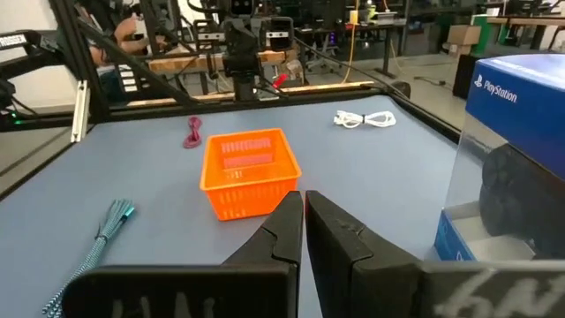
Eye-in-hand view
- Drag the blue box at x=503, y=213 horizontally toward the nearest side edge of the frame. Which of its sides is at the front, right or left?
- right
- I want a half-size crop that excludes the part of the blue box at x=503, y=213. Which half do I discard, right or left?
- right
